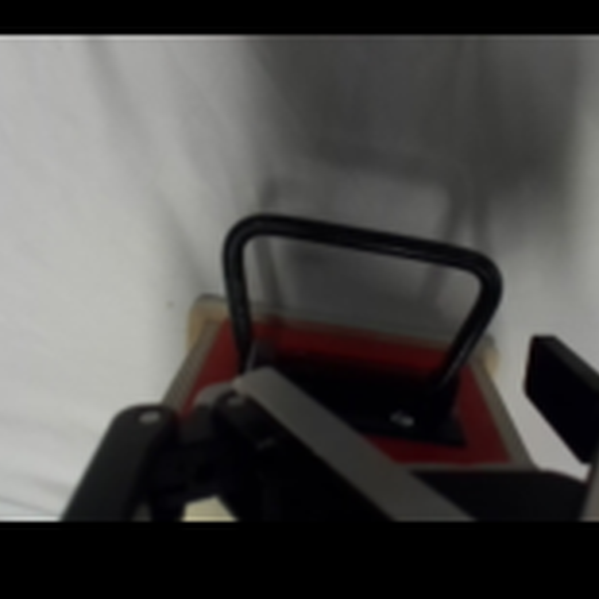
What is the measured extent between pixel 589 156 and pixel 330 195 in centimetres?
10.9

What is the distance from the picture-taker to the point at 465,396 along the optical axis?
183 millimetres

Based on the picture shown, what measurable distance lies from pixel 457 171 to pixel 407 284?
56 mm

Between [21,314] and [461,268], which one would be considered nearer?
[461,268]

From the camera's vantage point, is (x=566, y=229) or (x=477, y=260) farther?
(x=566, y=229)

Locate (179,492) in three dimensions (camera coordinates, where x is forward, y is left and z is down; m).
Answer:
(0.105, 0.026, 0.043)

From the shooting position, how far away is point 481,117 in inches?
7.40

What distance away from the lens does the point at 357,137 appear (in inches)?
7.70

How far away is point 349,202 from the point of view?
0.208 metres

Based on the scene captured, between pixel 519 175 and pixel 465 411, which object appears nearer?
pixel 465 411

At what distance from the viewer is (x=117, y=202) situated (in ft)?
0.715

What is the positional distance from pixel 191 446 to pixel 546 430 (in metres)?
0.216

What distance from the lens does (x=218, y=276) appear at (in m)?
0.229

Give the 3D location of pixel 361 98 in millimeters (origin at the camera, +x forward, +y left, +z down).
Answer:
(189, -25, -83)

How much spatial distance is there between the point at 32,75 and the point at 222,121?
0.082 meters

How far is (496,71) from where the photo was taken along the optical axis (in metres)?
0.180

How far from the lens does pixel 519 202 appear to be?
20.1 cm

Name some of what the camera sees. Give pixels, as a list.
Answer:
- small red-fronted drawer [349,369]
